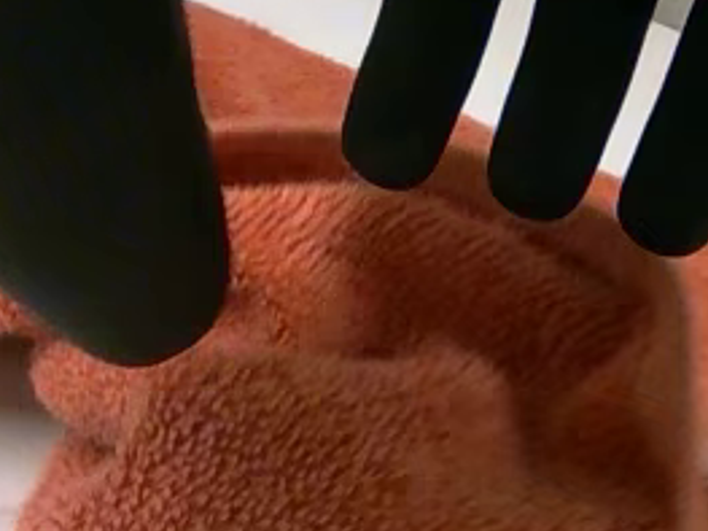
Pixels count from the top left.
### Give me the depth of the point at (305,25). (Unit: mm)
Close to 482 mm.

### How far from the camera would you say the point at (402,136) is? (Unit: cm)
It's about 16.1 cm away.

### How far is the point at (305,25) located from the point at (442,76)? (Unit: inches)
About 13.1 in.

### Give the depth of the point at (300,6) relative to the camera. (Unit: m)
Looks like 0.501 m.

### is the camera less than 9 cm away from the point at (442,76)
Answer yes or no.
no

